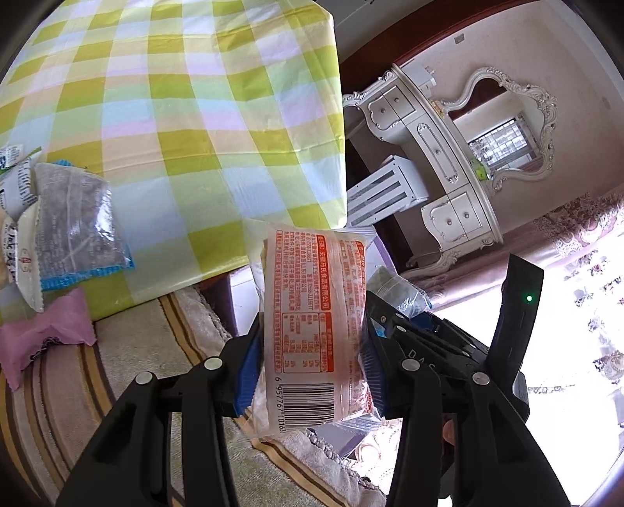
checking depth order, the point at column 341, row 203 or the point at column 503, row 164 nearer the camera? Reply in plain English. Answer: That's the point at column 341, row 203.
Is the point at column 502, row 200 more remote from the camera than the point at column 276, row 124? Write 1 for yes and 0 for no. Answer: 1
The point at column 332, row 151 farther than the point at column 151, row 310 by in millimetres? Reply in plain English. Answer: My estimate is 157 millimeters.
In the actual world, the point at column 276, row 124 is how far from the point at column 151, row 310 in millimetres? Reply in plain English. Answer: My estimate is 261 millimeters.
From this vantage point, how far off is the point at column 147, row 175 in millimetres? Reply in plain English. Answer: Maybe 154 millimeters.
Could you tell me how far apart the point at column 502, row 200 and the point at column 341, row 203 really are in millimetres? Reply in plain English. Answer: 1577 millimeters
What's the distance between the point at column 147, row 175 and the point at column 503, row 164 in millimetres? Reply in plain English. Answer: Best guess: 4631 millimeters.
